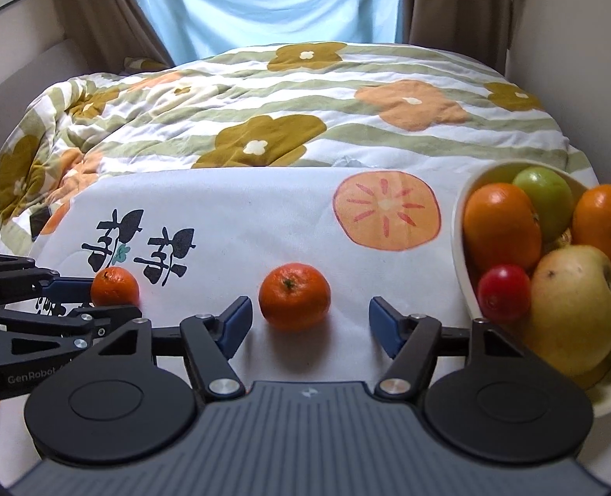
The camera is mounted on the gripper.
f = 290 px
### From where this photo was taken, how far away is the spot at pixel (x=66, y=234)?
around 9.1 inches

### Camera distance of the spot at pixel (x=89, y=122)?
around 29.0 inches

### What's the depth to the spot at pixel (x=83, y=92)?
around 32.1 inches

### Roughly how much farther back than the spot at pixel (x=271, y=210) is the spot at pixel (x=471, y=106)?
around 16.0 inches

